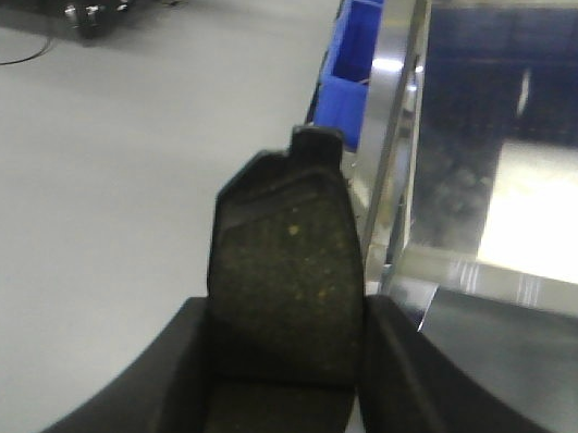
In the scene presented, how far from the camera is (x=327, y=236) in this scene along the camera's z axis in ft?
0.367

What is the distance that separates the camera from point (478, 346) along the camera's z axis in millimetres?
1270

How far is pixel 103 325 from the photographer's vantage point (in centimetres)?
124.5

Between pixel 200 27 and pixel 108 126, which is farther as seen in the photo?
pixel 200 27

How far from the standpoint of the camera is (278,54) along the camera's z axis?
2.164 m

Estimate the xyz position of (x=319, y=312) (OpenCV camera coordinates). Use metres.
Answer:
(0.006, 0.020, 0.113)

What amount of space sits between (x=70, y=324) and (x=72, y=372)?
0.392 feet

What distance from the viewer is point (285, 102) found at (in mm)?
1910

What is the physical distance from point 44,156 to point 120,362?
29.88 inches

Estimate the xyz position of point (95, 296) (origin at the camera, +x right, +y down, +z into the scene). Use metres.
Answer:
(-0.462, 0.191, 1.297)

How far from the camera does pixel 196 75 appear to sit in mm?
1961

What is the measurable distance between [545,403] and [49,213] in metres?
1.304

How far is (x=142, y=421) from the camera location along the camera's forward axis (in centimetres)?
7.4

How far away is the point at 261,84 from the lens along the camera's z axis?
196.5 cm

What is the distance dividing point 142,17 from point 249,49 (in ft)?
1.543

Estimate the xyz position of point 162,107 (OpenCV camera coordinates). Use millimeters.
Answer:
(-430, -373, 1821)

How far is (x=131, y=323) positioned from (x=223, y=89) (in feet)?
3.200

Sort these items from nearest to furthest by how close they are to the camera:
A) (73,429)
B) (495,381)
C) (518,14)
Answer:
(73,429) < (518,14) < (495,381)

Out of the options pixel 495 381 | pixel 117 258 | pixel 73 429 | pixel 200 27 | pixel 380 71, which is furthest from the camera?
pixel 200 27

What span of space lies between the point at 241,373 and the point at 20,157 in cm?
171.2

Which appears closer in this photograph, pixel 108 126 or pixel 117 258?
pixel 117 258

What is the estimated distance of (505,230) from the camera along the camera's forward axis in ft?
1.332

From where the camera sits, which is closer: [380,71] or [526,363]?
[380,71]
